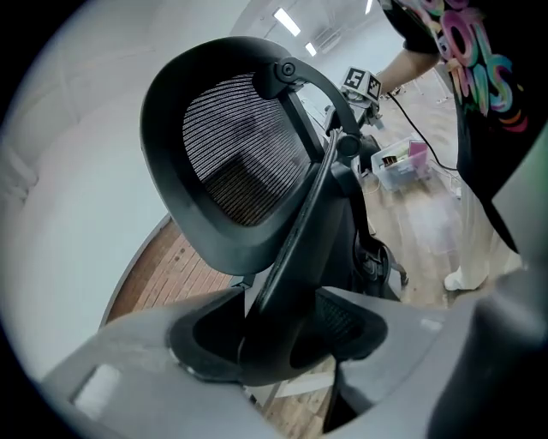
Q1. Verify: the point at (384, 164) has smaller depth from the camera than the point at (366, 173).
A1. Yes.

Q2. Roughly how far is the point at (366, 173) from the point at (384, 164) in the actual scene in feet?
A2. 2.0

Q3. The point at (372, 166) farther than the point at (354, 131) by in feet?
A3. 2.8

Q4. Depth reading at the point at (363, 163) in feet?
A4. 4.7

